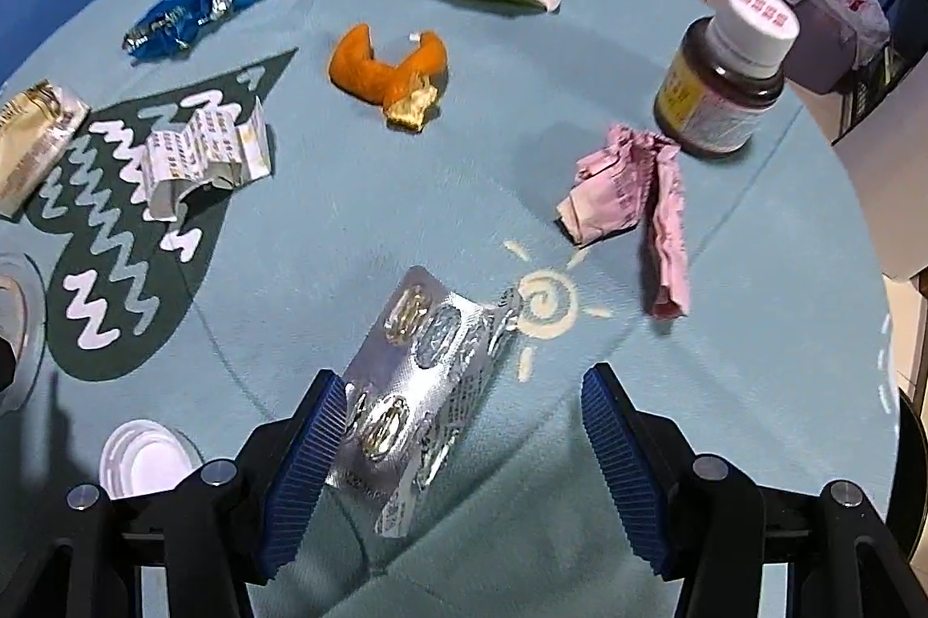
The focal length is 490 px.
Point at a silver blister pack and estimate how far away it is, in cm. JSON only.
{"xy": [421, 387], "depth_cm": 13.5}
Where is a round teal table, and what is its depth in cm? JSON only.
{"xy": [745, 387], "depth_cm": 14.8}
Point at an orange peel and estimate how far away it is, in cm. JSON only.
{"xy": [389, 70], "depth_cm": 18.3}
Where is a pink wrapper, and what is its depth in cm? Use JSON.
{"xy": [629, 198], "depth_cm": 16.3}
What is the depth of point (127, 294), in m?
0.159
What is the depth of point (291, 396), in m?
0.146
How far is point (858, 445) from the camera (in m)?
0.136
